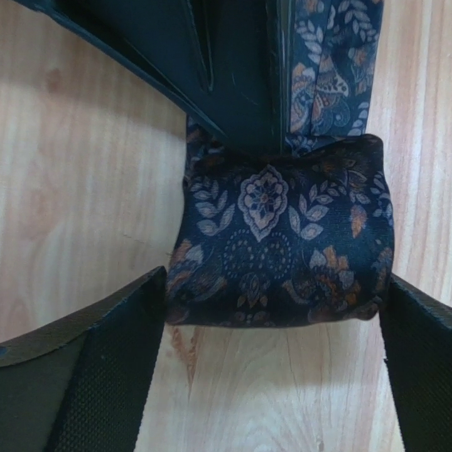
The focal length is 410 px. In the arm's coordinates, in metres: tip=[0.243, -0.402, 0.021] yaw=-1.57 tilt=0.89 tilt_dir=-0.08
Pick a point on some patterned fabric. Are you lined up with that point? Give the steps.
Patterned fabric: at (283, 258)
Where the gripper would land if lowered straight down: (271, 281)
Offset right in the image ≈ 0.000 m
Offset up in the image ≈ 0.011 m
Image right, in the arm's axes = (cos(yaw), sin(yaw)) = (cos(-1.57), sin(-1.57)) = (0.001, -1.000)
Image up, in the arm's axes = (-sin(yaw), cos(yaw)) = (1.000, 0.001)
Move = offset right · image right + offset up · image up = 0.000 · (0.001, -1.000) + 0.011 · (1.000, 0.001) = (0.011, 0.000) m
New position = tip + move = (0.243, -0.402) + (0.011, 0.000) = (0.254, -0.402) m
Length of the move = √(0.011² + 0.000²) = 0.011 m
Lined up (within 0.02 m)? 0.011 < 0.02, so yes
